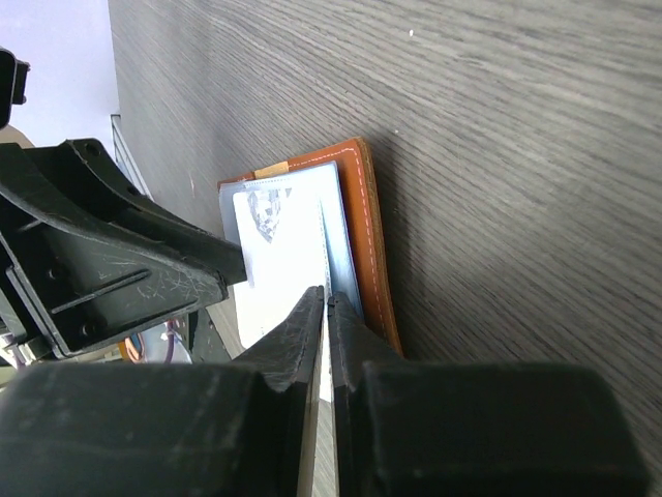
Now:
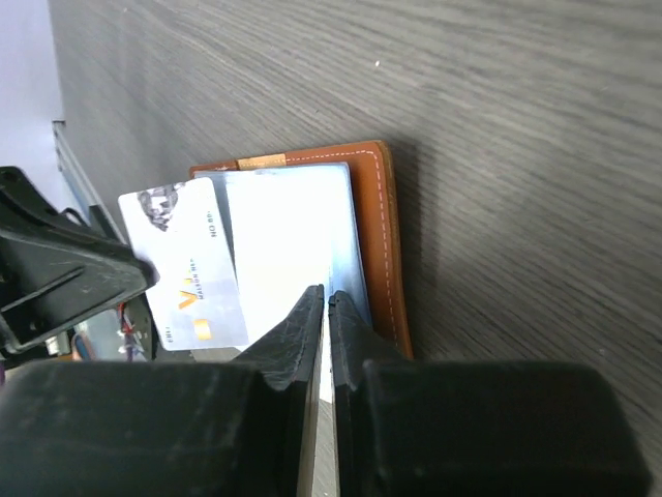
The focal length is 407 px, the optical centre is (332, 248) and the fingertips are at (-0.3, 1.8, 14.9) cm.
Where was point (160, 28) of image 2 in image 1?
[199, 14]
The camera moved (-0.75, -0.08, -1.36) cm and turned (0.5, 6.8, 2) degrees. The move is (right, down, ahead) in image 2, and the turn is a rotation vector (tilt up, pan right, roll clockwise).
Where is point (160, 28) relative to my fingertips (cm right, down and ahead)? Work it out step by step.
In image 1: (199, 14)
Lens distortion: small
Corrected for the turn = (199, 14) rotated by (-0.5, -6.8, -2) degrees = (135, 13)
Shift in x = 135 - 160 = -25 px
Pixels from centre = 135 - 332 = -197 px
Depth = (focal length · move right - pixels from centre · move ahead) / shift = (407 · (-0.75) - (-197) · (-1.36)) / (-25) = (-305.25 - 267.92) / (-25) = -573.17 / (-25) = 22.9 cm
Right of the camera ≈ -9.8 cm
Down from the camera ≈ -12.5 cm
From the fingertips = (right, down, depth) - fingertips = (-9.8, -12.5, 22.9) - (-0.3, 1.8, 14.9) = (-9.5, -14.3, 8.0) cm
Would closing now pinch that exact spot? no
